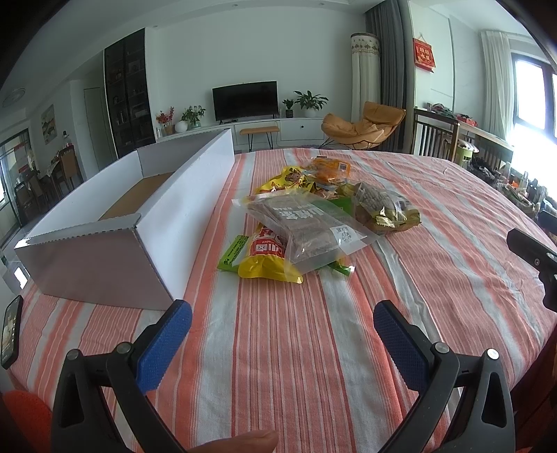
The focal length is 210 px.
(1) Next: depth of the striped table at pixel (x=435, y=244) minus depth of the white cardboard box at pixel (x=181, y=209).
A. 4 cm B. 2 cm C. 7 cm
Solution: A
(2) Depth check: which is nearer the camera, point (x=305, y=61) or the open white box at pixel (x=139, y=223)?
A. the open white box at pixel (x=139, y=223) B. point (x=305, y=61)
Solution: A
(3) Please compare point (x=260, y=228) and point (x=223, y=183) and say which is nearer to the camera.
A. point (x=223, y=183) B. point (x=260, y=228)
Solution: B
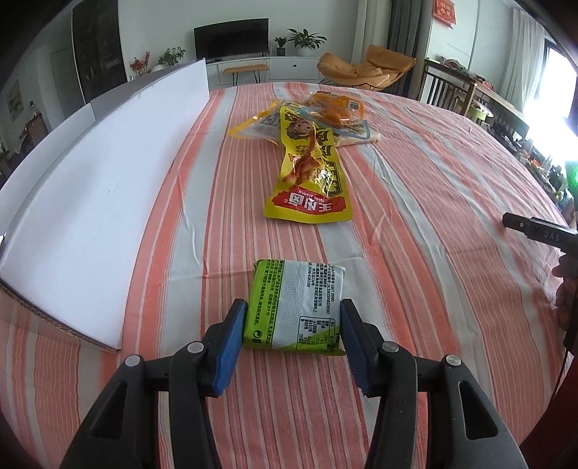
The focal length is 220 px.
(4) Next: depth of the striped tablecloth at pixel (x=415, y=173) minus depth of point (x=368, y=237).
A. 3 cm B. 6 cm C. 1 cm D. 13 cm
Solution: B
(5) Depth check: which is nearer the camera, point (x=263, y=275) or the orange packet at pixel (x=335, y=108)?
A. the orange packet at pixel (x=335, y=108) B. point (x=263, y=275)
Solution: B
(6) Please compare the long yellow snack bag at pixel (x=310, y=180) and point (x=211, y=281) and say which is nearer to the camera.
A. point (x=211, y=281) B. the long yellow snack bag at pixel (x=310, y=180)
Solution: A
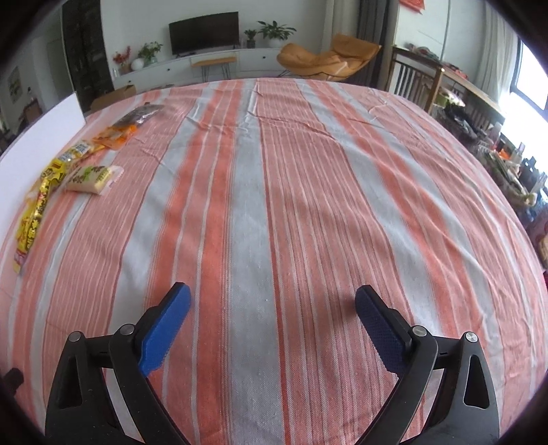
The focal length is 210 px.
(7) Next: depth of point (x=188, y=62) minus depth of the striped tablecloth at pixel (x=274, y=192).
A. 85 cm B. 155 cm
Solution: B
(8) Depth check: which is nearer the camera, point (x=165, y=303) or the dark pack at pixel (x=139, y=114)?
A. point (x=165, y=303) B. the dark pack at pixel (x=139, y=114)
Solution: A
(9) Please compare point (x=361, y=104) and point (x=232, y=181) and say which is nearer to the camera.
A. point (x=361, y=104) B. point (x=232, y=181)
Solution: B
